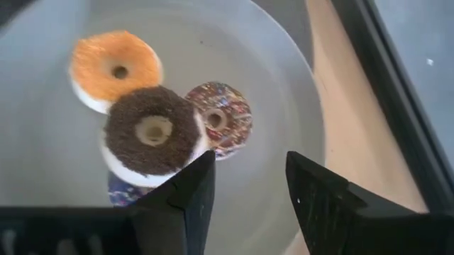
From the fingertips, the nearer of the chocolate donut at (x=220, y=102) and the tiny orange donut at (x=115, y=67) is the chocolate donut.
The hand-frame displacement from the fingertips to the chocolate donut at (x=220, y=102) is 1.5 cm to the left, 2.1 cm up and 4.0 cm forward.
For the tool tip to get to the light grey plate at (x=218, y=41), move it 1.7 cm to the left, 5.5 cm up and 7.8 cm forward.
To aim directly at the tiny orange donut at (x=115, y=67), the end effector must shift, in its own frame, up.
